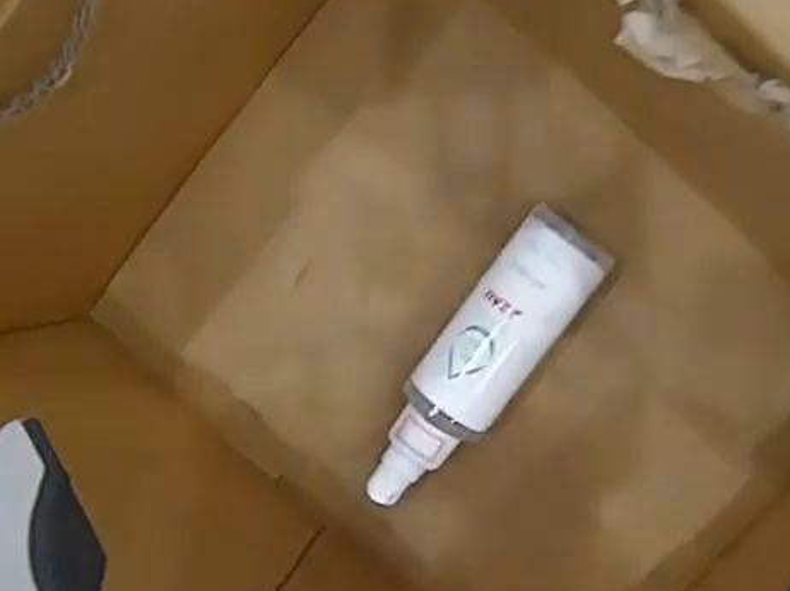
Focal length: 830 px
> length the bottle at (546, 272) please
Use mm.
140 mm
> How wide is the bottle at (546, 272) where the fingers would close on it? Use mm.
37 mm
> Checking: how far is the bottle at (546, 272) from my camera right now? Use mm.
321 mm
